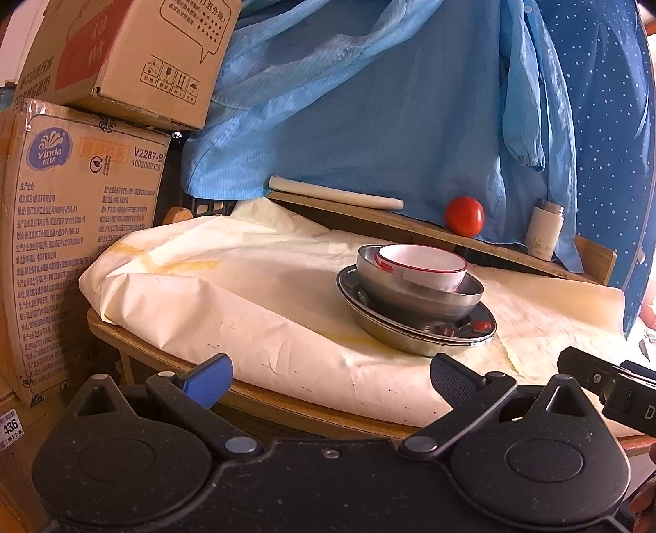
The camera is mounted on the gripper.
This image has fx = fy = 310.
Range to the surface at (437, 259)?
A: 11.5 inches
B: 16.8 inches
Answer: A
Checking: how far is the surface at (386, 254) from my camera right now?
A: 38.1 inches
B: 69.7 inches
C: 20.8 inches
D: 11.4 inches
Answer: D
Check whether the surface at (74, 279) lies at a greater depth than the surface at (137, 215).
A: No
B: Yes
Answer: A
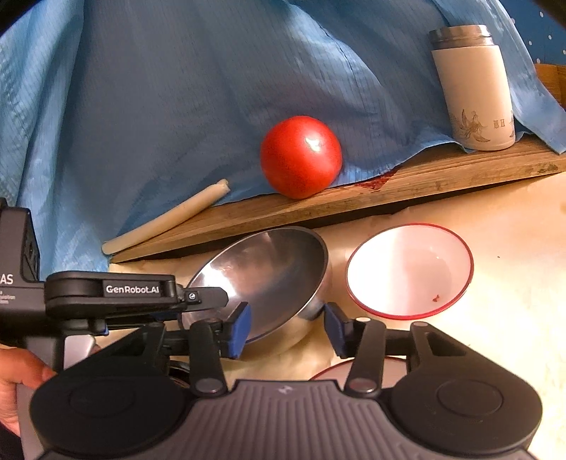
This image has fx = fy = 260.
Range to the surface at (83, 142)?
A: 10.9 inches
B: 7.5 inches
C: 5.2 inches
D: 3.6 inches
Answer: A
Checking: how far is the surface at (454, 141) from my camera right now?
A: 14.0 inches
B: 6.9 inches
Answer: B
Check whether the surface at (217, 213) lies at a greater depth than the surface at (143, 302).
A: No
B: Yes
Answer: B
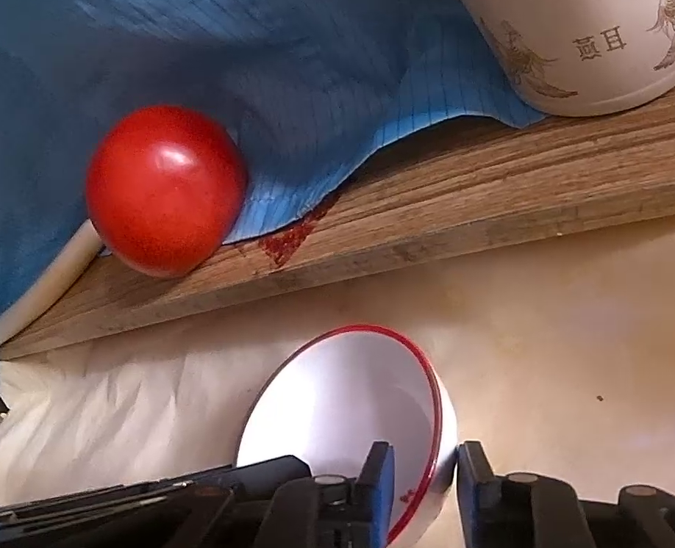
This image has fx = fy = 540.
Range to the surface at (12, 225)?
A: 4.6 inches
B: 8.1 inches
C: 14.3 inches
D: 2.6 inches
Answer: C
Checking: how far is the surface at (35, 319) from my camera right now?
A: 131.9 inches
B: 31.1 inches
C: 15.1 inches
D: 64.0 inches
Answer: C
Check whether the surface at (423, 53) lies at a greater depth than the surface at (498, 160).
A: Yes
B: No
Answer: A
